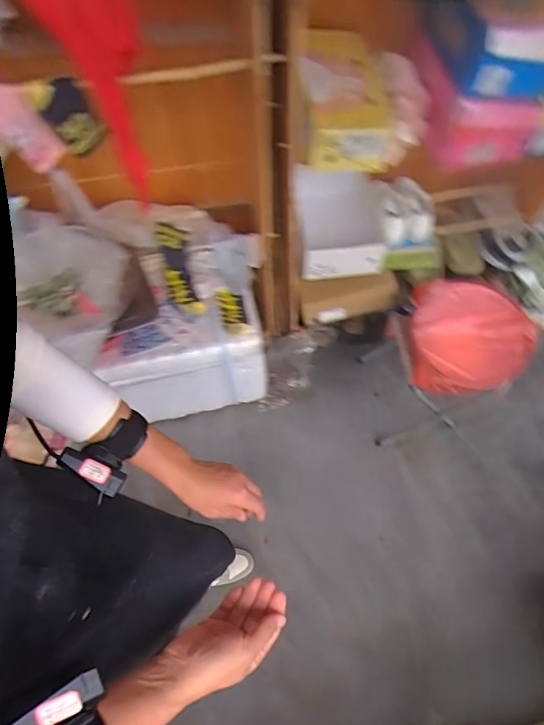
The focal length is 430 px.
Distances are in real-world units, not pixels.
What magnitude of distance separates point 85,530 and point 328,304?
0.888m

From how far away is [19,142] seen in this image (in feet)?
2.791

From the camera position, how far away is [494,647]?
0.994 m

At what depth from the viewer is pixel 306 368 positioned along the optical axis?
141.7 cm

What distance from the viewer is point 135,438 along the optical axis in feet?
1.572

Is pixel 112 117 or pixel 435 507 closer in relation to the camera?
pixel 112 117

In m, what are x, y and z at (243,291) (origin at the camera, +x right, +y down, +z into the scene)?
(-0.064, -0.162, 1.163)

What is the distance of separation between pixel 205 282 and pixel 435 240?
605 mm

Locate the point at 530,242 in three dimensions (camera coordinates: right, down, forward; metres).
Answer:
(0.749, -0.330, 1.279)

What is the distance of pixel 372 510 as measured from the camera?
1206 mm

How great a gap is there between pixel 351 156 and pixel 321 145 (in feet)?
0.202

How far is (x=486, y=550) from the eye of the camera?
3.668 feet

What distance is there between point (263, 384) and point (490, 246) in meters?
0.751

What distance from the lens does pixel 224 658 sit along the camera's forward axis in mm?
358

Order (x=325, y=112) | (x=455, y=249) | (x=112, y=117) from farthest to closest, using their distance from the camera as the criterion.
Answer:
(x=455, y=249) > (x=325, y=112) > (x=112, y=117)

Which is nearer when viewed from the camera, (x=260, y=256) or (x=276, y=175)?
(x=276, y=175)

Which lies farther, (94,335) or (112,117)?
(94,335)

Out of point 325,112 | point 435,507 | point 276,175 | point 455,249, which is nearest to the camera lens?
point 325,112

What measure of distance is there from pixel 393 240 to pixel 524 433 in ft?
2.513

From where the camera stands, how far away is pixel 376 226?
3.854ft

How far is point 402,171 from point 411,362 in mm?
493

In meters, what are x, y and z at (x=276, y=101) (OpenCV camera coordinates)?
(0.016, -0.479, 0.946)

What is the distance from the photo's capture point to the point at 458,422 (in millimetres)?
1330
